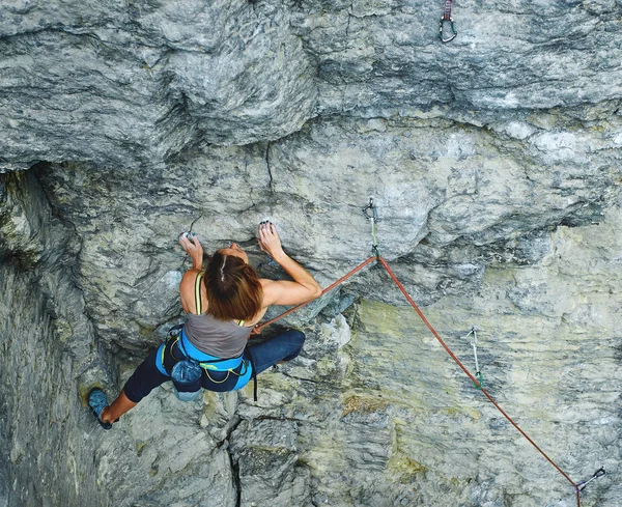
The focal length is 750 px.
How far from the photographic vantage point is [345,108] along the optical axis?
3.93 metres

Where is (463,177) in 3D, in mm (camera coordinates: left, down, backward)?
(-838, -415, -4133)

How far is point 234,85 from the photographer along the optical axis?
345 cm

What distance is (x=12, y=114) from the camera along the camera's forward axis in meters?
3.59

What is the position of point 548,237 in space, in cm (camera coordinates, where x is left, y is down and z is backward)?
(-145, -9, -458)

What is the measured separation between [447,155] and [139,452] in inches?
145

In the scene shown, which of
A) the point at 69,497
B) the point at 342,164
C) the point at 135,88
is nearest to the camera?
the point at 135,88

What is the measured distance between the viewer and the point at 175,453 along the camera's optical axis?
6.32 metres

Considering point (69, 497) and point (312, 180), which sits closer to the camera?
point (312, 180)

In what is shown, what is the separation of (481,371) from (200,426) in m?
2.37

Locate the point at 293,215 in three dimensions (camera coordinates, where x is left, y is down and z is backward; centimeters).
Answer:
(10, -23, -445)

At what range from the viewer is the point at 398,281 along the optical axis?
4.86 meters

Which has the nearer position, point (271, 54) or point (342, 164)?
point (271, 54)

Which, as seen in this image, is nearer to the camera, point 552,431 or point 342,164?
point 342,164

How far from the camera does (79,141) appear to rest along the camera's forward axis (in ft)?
12.3

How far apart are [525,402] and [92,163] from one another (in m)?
3.55

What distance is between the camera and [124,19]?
3096mm

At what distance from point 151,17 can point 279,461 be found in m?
4.32

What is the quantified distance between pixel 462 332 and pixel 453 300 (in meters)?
0.30

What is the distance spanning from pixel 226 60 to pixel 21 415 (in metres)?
2.50

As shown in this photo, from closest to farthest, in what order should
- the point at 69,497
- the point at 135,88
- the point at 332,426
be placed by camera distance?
the point at 135,88, the point at 69,497, the point at 332,426

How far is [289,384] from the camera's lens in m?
6.02

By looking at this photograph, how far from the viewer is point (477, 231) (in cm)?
439
